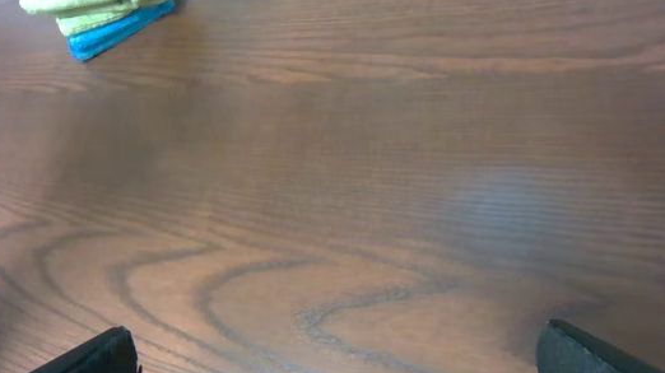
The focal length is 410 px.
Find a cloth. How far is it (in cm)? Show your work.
Position in the image: (89, 42)
Edges: (70, 51), (172, 10)
Size in the image = sqrt((172 - 70)**2 + (51 - 10)**2) = 110 px
Real size ~ 14.4 cm
Distance = focal length * real size / size in the image = 410 * 14.4 / 110 = 53.7 cm
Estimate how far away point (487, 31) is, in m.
0.364
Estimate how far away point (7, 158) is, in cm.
51.4
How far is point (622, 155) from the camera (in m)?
0.277
